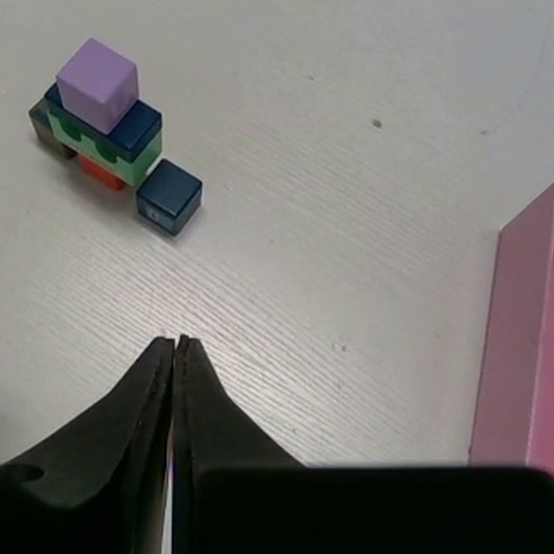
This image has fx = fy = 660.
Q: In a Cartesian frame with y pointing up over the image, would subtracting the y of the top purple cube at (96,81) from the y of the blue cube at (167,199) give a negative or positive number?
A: negative
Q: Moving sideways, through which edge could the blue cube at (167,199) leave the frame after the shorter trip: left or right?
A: left
